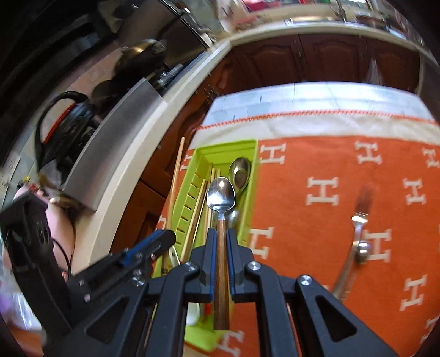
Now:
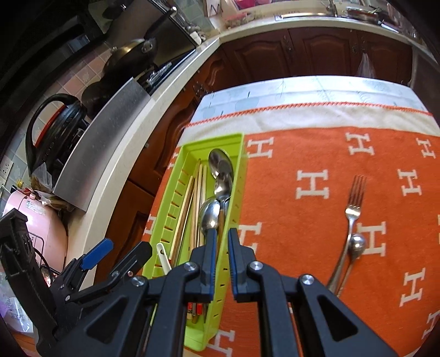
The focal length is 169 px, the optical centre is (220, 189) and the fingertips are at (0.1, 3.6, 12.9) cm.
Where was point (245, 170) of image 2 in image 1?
[258, 175]
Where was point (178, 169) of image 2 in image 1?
[191, 172]
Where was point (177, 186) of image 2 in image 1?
[190, 189]
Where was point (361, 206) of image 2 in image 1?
[368, 214]
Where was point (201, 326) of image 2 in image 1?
[211, 326]
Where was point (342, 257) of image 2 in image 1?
[348, 262]
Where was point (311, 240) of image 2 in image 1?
[320, 245]
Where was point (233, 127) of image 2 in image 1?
[246, 132]
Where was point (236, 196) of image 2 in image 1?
[250, 201]
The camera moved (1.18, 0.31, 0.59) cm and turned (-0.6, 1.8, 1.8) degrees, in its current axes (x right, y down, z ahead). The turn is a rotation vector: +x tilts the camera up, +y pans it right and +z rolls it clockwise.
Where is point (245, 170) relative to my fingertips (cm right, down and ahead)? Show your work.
In image 1: (258, 175)
Lens distortion: small
Corrected for the turn = (258, 175) rotated by (0.6, -1.8, -1.8) degrees = (252, 172)
Disparity in x = 252 - 245 = 7 px, too small to triangulate
Estimated depth ≈ 25.4 cm
Right of the camera = (x - centre x) × depth / focal length = (245 - 220) × 25.4 / 169 = 3.8 cm
Down from the camera = (y - centre y) × depth / focal length = (170 - 189) × 25.4 / 169 = -2.9 cm
Offset = (right, down, depth) - fingertips = (3.8, -2.9, 25.4) - (0.1, 3.6, 12.9) = (3.7, -6.5, 12.5) cm
Is that point where the fingertips would close? no
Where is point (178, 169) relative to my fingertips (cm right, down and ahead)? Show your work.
In image 1: (191, 172)
Lens distortion: small
Corrected for the turn = (191, 172) rotated by (0.6, -1.8, -1.8) degrees = (185, 171)
Disparity in x = 185 - 178 = 7 px, too small to triangulate
Estimated depth ≈ 27.9 cm
Right of the camera ≈ -7.2 cm
Down from the camera ≈ -3.3 cm
Offset = (right, down, depth) - fingertips = (-7.2, -3.3, 27.9) - (0.1, 3.6, 12.9) = (-7.3, -6.9, 15.0) cm
Is that point where the fingertips would close? no
